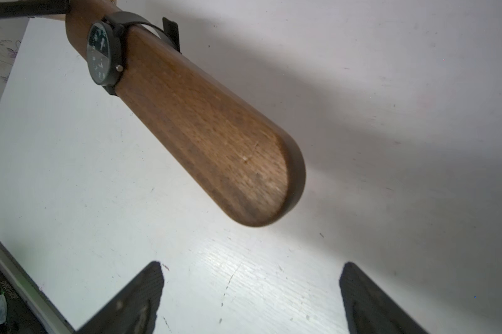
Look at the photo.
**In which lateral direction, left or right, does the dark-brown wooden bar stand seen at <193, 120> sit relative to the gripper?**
left

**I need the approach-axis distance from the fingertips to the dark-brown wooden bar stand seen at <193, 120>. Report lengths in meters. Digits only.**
0.049

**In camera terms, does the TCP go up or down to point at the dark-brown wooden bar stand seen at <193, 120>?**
up

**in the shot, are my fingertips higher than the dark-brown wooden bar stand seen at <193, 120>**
no

